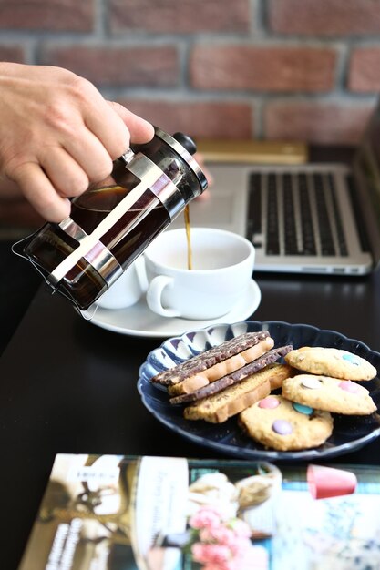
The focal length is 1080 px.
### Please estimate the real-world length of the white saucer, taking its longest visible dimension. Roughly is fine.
15 cm

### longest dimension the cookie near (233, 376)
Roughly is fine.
10 cm

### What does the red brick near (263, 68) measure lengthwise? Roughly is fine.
19 cm

